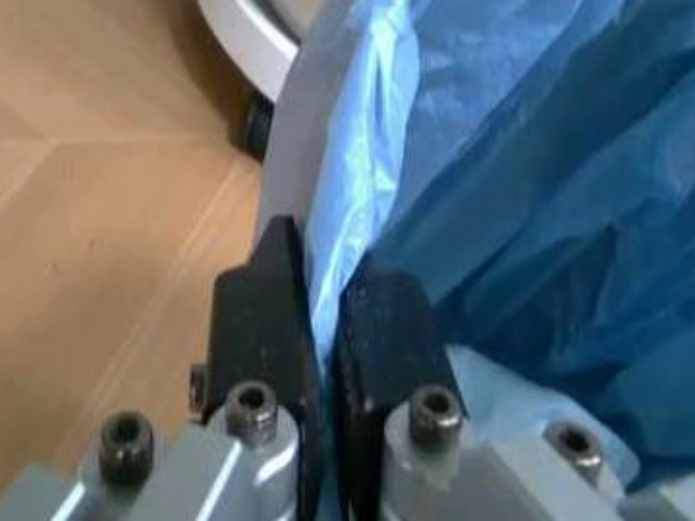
**Question:** How distant is point (672, 157) from the crinkly blue bag at (609, 155) (cm)?
**Answer:** Close to 1.7 cm.

**Question:** Find the real distance, not the image one, between point (667, 298) and point (80, 292). In cm, please.
**Answer:** Estimated: 41.1 cm.

**Question:** Give me the depth of point (667, 298). In cm, please.
**Answer:** The depth is 21.9 cm.

**Question:** what is distance of the crinkly blue bag at (609, 155) to the camera
In cm, please.
**Answer:** Estimated at 20.0 cm.

**Question:** What's the camera depth reading for point (80, 292) (cm)?
**Answer:** It's roughly 47.9 cm from the lens.

**Question:** For point (672, 157) and point (292, 352), which is farther from the camera?
**Answer:** I think point (672, 157).

**Question:** What's the camera's distance to point (114, 274) (cm)?
**Answer:** 49.9 cm, roughly.

**Question:** What's the length of the vector from point (292, 352) to point (170, 323) (cm)?
**Answer:** Somewhere around 42.9 cm.

